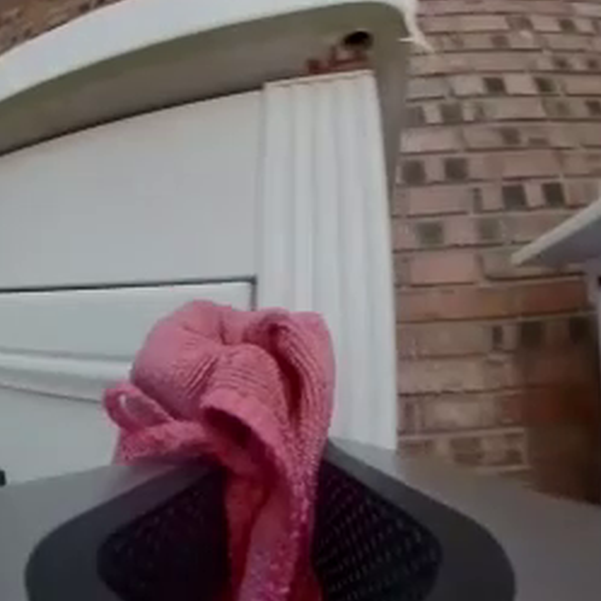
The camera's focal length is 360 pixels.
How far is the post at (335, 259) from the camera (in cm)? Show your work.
Real size ≈ 4.9 cm
Endpoints: (260, 261), (388, 258)
Size in pixels = sqrt((388 - 260)^2 + (261 - 258)^2) = 128 px
Depth = focal length * real size / size in pixels = 360 * 4.9 / 128 = 13.8 cm
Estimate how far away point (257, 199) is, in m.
0.150
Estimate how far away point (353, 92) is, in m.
0.150
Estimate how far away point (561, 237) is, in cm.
35.7
